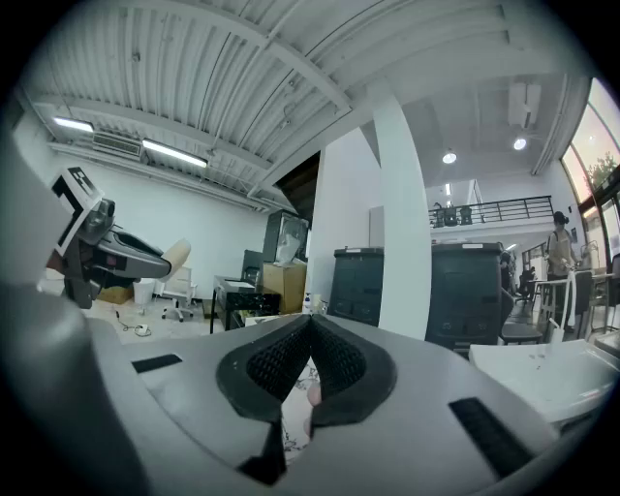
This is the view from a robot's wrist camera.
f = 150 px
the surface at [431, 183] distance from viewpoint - 462 centimetres
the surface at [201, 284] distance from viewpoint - 302 centimetres
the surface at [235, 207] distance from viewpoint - 381 centimetres
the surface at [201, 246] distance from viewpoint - 315 centimetres
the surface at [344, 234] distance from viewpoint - 182 centimetres
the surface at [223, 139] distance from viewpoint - 191 centimetres
